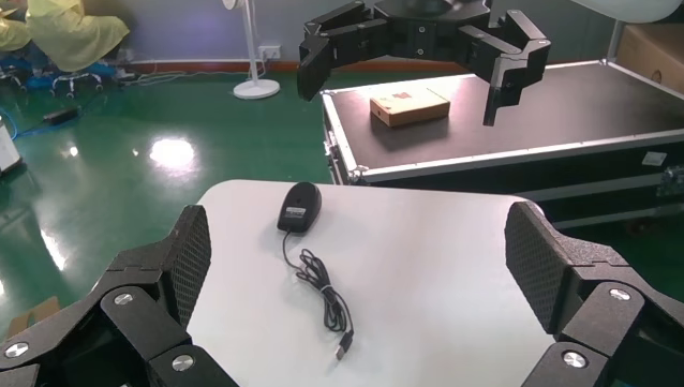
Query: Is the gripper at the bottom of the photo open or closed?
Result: The gripper is open, with its two fingers spread wide apart.
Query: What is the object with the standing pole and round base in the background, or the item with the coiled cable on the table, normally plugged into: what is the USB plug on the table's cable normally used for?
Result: A USB plug is normally used to connect a device to a computer.
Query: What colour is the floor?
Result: The floor is green.
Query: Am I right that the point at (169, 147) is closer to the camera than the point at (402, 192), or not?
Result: No
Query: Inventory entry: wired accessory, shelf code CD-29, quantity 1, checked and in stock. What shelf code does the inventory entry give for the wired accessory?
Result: The shelf code is CD-29.
